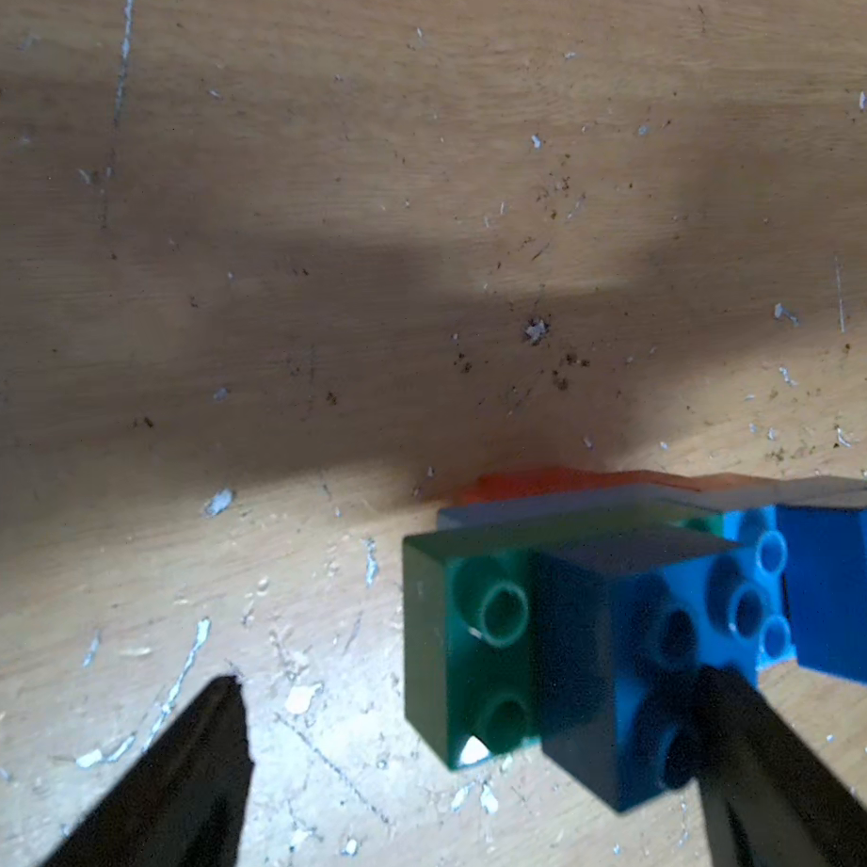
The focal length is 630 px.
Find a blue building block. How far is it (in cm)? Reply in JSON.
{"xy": [654, 602], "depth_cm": 8.3}
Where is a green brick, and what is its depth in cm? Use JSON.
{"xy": [472, 657], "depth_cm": 8.8}
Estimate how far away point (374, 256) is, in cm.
17.6
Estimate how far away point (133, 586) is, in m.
0.146
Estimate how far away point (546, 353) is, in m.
0.202
